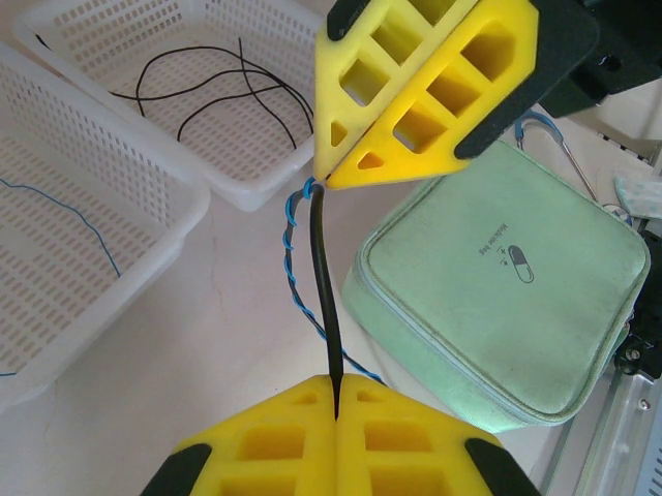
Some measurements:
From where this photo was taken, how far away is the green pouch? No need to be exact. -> about 37 cm
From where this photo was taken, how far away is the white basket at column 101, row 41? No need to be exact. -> about 50 cm
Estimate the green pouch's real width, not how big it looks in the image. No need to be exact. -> about 23 cm
